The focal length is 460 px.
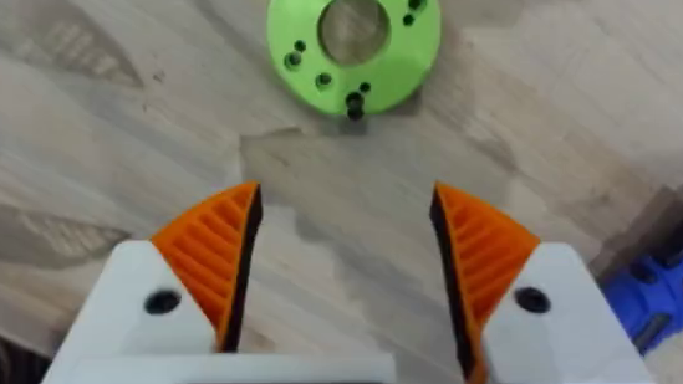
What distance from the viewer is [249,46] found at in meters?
0.249

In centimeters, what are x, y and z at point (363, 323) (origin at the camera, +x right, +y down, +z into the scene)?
(1.6, 9.5, 33.0)

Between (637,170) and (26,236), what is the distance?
1.290 ft

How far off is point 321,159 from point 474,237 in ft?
0.467

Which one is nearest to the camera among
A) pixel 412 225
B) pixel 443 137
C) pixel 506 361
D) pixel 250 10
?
pixel 506 361

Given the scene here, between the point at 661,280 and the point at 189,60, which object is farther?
the point at 661,280

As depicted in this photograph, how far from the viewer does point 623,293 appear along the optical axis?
0.932 ft

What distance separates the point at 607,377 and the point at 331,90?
0.592ft

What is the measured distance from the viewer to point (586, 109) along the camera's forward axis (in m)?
0.264

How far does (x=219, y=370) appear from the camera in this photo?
96 millimetres

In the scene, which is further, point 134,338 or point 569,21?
point 569,21

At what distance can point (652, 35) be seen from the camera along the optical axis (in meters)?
0.247

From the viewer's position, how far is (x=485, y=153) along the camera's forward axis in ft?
0.902

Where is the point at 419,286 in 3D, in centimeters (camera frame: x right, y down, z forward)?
(5.4, 6.5, 31.6)

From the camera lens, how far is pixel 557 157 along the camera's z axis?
0.906 feet

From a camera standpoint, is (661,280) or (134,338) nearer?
(134,338)

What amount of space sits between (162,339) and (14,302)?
29.3 centimetres

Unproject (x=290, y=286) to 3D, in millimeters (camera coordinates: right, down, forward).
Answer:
(-35, 65, 316)

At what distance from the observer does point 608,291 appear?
0.966 ft

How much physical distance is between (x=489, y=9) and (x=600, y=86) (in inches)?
3.13

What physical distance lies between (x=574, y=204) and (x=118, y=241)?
29.7cm

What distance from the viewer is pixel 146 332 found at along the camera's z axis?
0.109 m

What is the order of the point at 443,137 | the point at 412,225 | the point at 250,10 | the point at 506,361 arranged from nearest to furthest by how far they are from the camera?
the point at 506,361
the point at 250,10
the point at 443,137
the point at 412,225
